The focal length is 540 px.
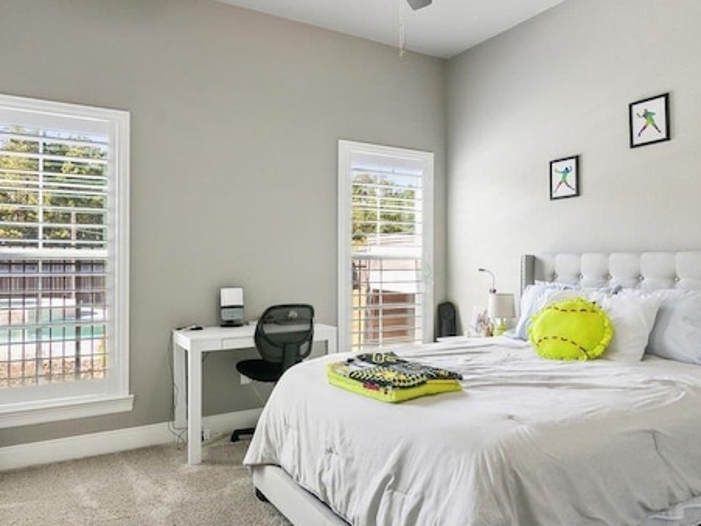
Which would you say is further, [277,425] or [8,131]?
[8,131]

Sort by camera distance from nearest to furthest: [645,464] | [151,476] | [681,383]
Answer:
[645,464], [681,383], [151,476]

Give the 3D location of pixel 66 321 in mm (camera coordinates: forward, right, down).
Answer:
(3286, -1733, 352)

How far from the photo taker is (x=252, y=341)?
11.5 ft

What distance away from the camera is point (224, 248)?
151 inches

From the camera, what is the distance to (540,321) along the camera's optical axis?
9.82 feet

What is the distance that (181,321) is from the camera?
367 centimetres

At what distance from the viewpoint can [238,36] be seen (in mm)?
3864

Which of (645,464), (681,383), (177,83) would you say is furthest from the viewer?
(177,83)

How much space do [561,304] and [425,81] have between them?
2608mm

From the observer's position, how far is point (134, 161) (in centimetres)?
349

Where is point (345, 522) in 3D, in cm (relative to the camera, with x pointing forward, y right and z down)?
(206, -2, 97)

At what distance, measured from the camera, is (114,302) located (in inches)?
135

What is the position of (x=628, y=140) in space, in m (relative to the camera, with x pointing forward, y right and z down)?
(3.40, 1.77, -0.78)

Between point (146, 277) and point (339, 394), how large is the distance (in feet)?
6.24

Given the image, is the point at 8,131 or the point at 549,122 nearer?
the point at 8,131

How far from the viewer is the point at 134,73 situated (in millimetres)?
3493

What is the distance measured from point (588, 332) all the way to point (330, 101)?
2602 mm

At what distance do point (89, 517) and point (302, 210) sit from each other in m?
2.39

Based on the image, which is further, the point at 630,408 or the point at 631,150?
the point at 631,150

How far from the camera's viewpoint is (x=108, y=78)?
3.41 meters

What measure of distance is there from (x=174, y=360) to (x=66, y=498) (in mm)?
1037

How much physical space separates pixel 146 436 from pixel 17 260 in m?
1.37
